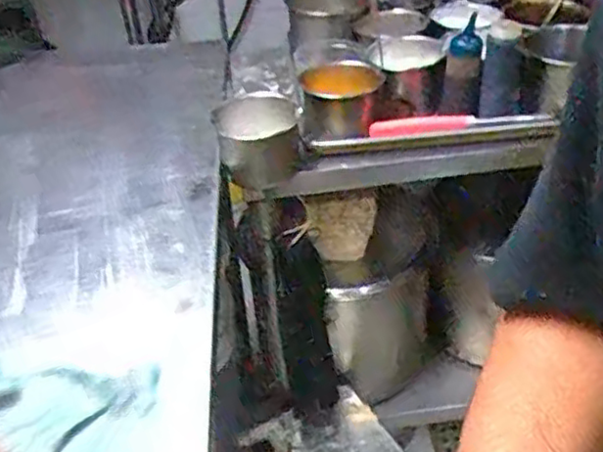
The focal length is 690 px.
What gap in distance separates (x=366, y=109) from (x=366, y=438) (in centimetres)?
56.7

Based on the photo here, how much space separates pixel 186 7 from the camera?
84.24 inches

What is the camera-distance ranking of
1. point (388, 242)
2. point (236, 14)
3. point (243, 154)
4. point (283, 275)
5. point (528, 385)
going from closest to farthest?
point (528, 385), point (243, 154), point (283, 275), point (388, 242), point (236, 14)

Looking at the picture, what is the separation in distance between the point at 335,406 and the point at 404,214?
36.5 cm

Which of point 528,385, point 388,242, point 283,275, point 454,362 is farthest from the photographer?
point 454,362

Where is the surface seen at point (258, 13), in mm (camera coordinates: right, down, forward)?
(-127, -637, 2063)

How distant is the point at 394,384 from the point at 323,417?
22.2 cm

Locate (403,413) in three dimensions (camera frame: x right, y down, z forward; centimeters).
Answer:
(19.9, 36.4, 134.3)

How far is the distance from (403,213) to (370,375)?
0.322 meters

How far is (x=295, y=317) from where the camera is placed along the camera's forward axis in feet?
3.885

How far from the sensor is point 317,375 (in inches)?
49.96

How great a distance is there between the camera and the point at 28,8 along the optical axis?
107.0cm

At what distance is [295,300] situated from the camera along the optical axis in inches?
46.12

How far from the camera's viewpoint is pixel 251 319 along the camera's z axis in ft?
3.665

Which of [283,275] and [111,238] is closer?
[111,238]

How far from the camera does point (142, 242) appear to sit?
0.799 metres

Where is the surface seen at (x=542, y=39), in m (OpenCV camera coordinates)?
(0.347, -0.268, 0.992)

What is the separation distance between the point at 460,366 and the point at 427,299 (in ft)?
0.537

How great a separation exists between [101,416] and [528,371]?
383mm

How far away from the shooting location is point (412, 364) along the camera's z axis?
1380mm

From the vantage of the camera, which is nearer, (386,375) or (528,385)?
(528,385)

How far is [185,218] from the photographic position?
0.834 metres

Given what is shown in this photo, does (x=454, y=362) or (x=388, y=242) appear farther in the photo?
(x=454, y=362)
